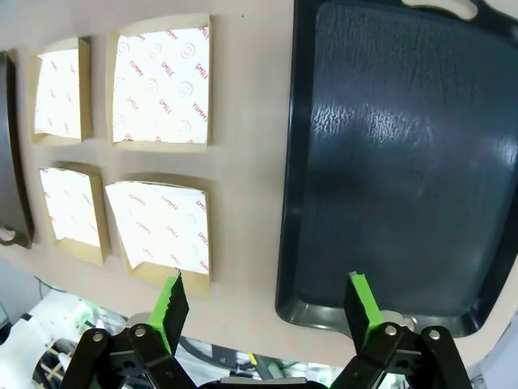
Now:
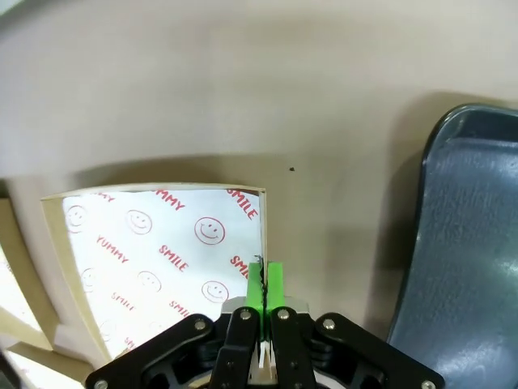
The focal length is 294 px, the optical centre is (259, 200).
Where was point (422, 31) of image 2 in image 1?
out of view
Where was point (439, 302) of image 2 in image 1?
[341, 109]
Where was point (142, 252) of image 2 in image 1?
[162, 60]
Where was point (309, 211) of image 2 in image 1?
[250, 37]
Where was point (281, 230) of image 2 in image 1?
[235, 47]
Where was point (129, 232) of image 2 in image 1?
[158, 49]
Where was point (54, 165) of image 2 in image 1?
[126, 22]
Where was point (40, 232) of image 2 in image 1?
[104, 63]
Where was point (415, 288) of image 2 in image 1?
[318, 91]
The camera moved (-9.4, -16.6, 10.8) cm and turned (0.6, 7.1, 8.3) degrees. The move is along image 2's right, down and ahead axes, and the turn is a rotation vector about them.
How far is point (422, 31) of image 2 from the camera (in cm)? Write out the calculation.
Match in image 1: out of view, so can't triangulate
Estimated depth ≈ 12.0 cm
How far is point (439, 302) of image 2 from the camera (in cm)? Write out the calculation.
Match in image 1: (341, 109)
Lens distortion: too large to triangulate
Estimated depth ≈ 17.1 cm
